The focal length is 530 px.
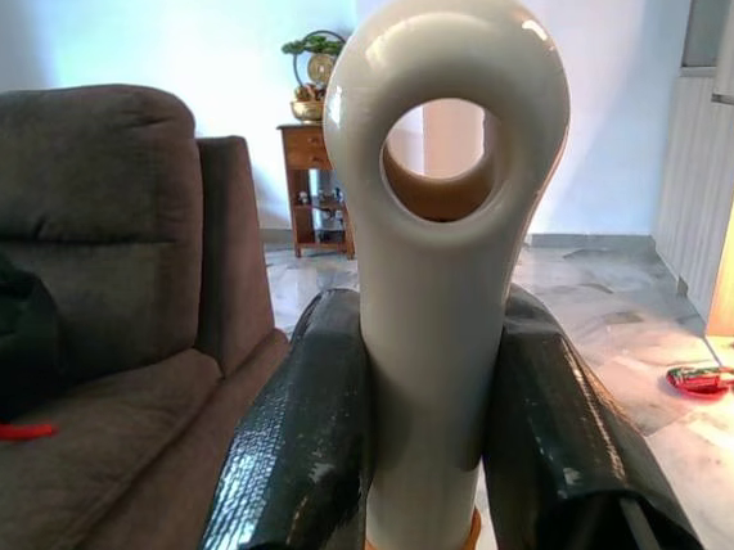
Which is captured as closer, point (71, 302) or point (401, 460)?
point (401, 460)

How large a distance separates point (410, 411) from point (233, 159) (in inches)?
36.93

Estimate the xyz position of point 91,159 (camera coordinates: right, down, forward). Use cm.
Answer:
(-41.9, -17.5, 80.8)

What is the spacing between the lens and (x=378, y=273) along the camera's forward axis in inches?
2.62

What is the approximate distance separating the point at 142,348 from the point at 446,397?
828 millimetres

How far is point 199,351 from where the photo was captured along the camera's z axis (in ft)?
2.915

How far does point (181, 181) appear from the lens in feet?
2.755

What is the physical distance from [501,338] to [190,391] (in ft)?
2.658

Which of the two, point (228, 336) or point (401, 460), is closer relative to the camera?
point (401, 460)

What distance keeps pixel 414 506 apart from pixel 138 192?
2.710 ft

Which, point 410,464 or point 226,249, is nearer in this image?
point 410,464

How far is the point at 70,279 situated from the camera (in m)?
0.800

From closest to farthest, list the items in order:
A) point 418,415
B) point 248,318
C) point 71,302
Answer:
point 418,415 → point 71,302 → point 248,318

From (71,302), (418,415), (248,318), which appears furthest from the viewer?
(248,318)

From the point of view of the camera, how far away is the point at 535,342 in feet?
0.242

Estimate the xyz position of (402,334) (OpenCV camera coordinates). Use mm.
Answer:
(5, 8, 69)

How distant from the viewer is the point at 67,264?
0.810 m

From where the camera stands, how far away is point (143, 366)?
81.6cm

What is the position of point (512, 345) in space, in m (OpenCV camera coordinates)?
(0.021, 0.010, 0.075)

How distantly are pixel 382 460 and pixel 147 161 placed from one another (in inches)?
32.71

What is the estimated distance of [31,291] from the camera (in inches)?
28.77

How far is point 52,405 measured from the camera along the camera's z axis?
0.738 m
